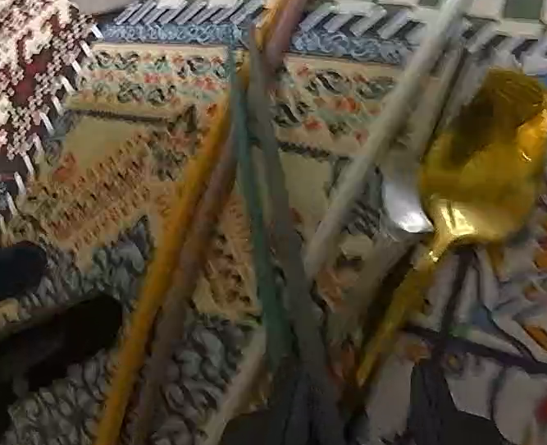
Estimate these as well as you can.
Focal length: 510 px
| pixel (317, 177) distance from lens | 155 millimetres |
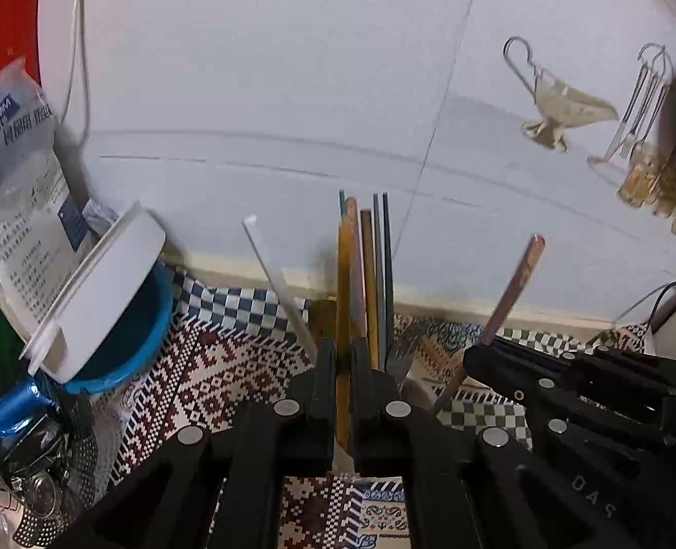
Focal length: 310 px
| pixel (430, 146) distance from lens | 230 millimetres |
